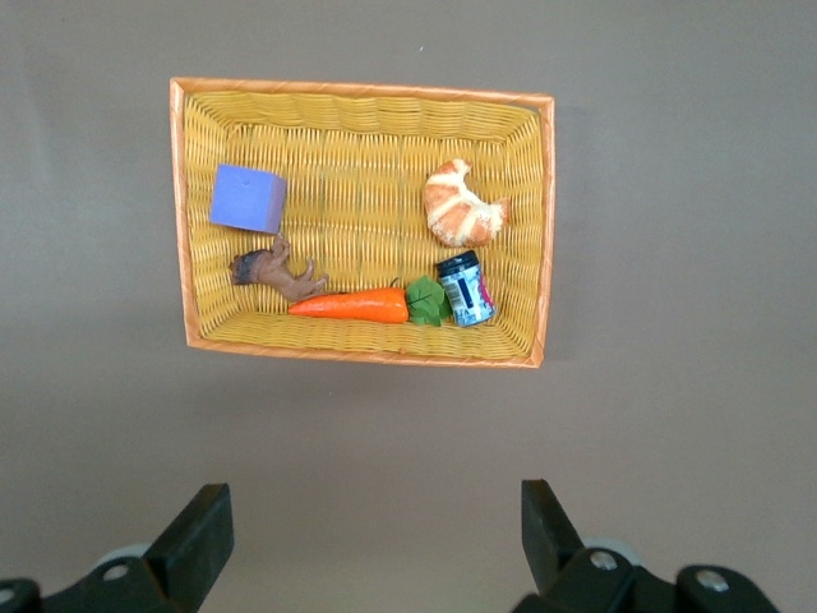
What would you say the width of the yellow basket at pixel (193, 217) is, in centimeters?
I'd say 39.4 cm.

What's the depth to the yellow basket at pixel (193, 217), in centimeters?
Its depth is about 52.7 cm.

